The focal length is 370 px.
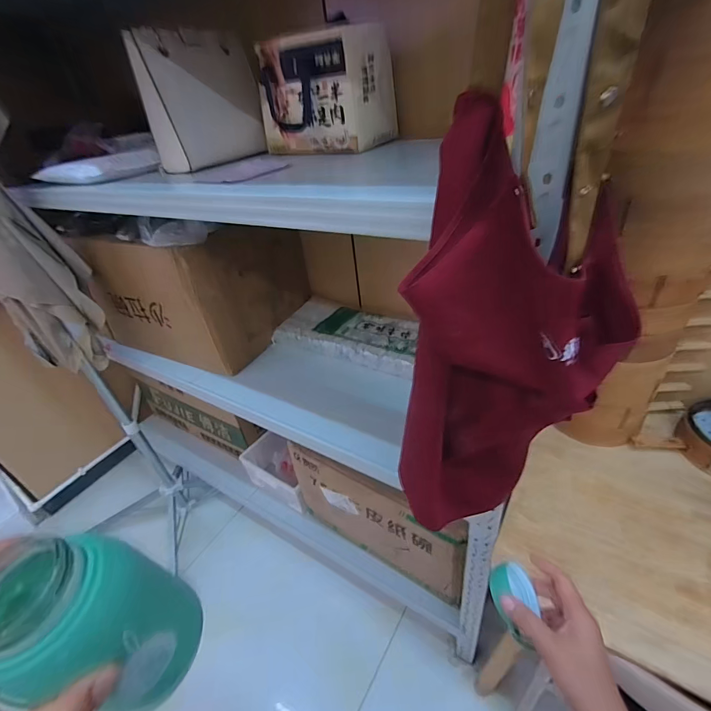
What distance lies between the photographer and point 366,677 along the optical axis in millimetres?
1152

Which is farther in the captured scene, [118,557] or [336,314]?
[336,314]

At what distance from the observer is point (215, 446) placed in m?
1.62

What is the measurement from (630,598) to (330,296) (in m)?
1.07

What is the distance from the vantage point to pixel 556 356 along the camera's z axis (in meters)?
0.33

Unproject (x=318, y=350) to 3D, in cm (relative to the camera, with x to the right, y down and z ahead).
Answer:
(-11.0, -1.5, 110.1)

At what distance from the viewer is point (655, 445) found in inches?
31.69

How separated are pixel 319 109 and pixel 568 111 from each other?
23.53 inches

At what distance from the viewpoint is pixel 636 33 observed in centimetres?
26.8

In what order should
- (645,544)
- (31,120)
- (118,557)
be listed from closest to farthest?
(118,557) → (645,544) → (31,120)

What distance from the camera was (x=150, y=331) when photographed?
1.16 metres

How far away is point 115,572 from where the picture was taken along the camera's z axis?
0.669 ft

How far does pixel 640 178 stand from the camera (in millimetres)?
560

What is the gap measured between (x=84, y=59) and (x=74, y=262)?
0.69 metres

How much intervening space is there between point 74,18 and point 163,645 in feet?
5.39

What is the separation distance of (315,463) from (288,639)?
718 mm

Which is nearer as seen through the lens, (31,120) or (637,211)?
(637,211)

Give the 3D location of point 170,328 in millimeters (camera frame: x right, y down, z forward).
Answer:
(-543, -80, 1093)

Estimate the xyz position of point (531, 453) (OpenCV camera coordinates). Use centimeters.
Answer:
(38.7, 21.5, 81.9)

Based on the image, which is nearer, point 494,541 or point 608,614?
point 608,614

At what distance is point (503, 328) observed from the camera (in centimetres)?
36.6

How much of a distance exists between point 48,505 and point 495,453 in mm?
1946

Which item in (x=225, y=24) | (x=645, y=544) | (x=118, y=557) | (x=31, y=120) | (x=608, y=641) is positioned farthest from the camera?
(x=31, y=120)
